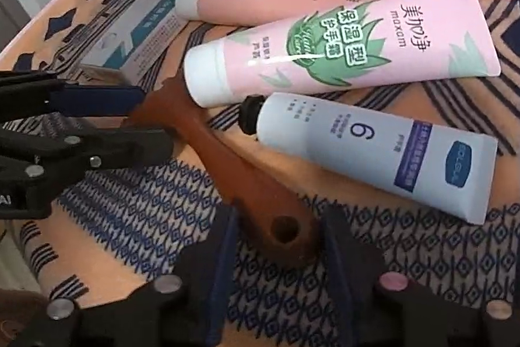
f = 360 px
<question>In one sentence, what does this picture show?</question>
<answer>It shows black robotic grippers around a brown handled object on a patterned cloth, with tubes of hand cream and similar products lying nearby.</answer>
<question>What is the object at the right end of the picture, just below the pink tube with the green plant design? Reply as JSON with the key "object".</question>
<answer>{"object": "pale tube with a black cap"}</answer>
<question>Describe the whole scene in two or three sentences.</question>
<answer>Several tubes, a small box and a brown wooden-looking handled object lie on an orange cloth with dark blue geometric patterns. Black gripper jaws reach in from the left and from the bottom, close to the brown handle. One tube is pink with green plant artwork, and another is pale with a black cap.</answer>
<question>Give your best guess for how wide the pink aloe tube near <339, 45> is.</question>
<answer>3.8 centimetres.</answer>
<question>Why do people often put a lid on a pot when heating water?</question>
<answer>A lid keeps the heat in, so the water boils faster.</answer>
